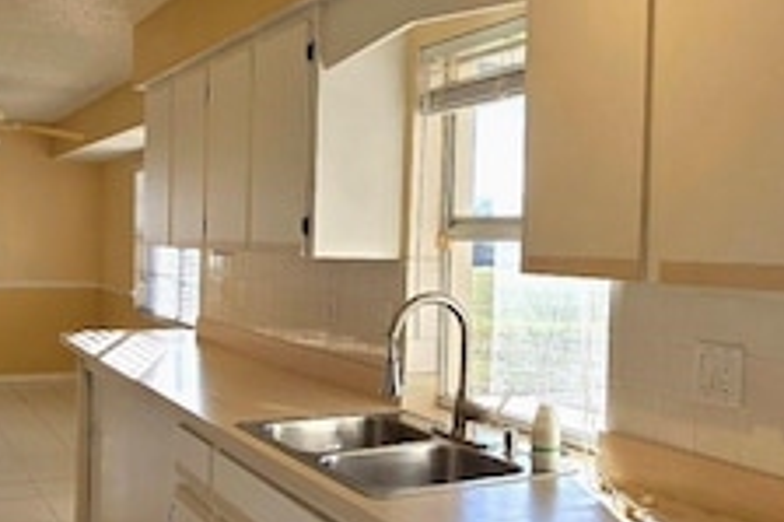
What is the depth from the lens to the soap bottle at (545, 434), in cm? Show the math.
Opposite edges: (545, 402), (545, 473)
Real size parallel to the image plane ≈ 15.7 cm
Size in the image = 473 - 402 = 71 px
Focal length ≈ 930 px
Distance from the camera = focal length * real size / size in the image = 930 * 15.7 / 71 = 205.6 cm
